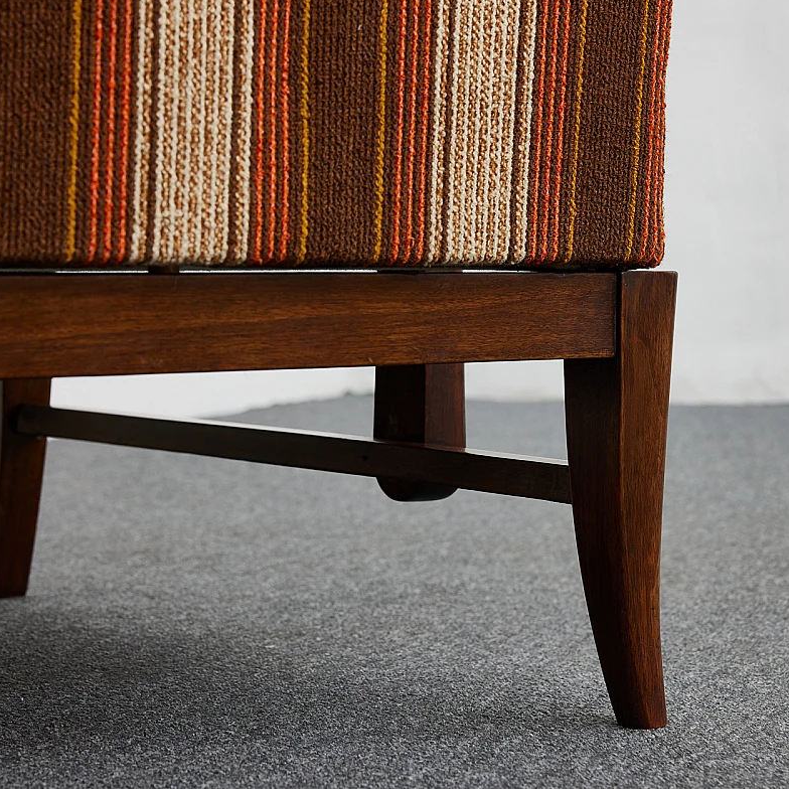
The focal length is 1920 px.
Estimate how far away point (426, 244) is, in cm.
97.4
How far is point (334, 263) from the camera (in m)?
0.952
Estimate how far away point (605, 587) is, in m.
1.091
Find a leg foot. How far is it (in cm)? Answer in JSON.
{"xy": [623, 493], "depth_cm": 107.5}
